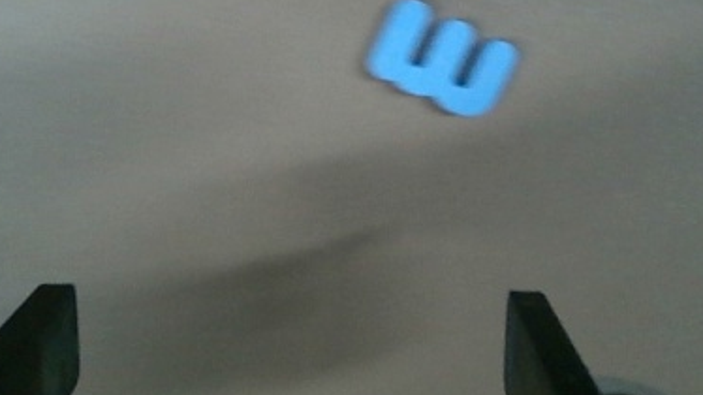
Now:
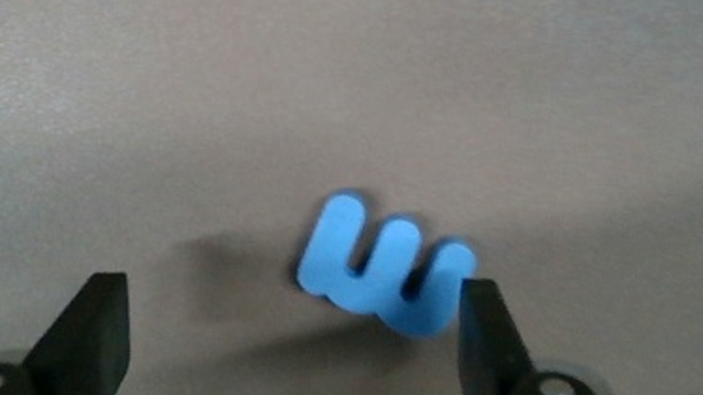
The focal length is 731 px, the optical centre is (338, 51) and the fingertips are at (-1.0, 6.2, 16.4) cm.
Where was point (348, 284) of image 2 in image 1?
[407, 71]
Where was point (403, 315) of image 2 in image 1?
[456, 96]
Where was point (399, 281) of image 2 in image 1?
[453, 70]
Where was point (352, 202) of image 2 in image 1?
[414, 3]
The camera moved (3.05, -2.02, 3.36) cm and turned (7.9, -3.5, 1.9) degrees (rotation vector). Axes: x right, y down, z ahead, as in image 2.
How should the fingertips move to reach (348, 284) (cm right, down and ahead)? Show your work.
In image 1: (407, 71)
Lens distortion: small
Corrected for the turn = (407, 71) rotated by (-7.9, 3.5, -1.9) degrees = (456, 170)
Parallax in y = 170 - 284 = -114 px
Pixels from centre = 170 - 51 = 119 px
Depth = (focal length * move down - pixels from centre * move ahead) / parallax = (731 * (-2.02) - 119 * 3.36) / (-114) = (-1476.62 - 399.84) / (-114) = -1876.46 / (-114) = 16.5 cm
Right of the camera = (x - centre x) * depth / focal length = (348 - 338) * 16.5 / 731 = 0.2 cm
Down from the camera = (y - centre y) * depth / focal length = (284 - 51) * 16.5 / 731 = 5.3 cm
From the fingertips = (right, down, depth) - fingertips = (0.2, 5.3, 16.5) - (-1.0, 6.2, 16.4) = (1.2, -0.9, 0.1) cm
Between the fingers? yes
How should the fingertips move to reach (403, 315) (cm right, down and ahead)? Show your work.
In image 1: (456, 96)
Lens distortion: small
Corrected for the turn = (456, 96) rotated by (-7.9, 3.5, -1.9) degrees = (508, 195)
Parallax in y = 195 - 315 = -120 px
Pixels from centre = 195 - 51 = 144 px
Depth = (focal length * move down - pixels from centre * move ahead) / parallax = (731 * (-2.02) - 144 * 3.36) / (-120) = (-1476.62 - 483.84) / (-120) = -1960.46 / (-120) = 16.3 cm
Right of the camera = (x - centre x) * depth / focal length = (403 - 338) * 16.3 / 731 = 1.4 cm
Down from the camera = (y - centre y) * depth / focal length = (315 - 51) * 16.3 / 731 = 5.9 cm
From the fingertips = (right, down, depth) - fingertips = (1.4, 5.9, 16.3) - (-1.0, 6.2, 16.4) = (2.4, -0.3, -0.1) cm
Between the fingers? maybe
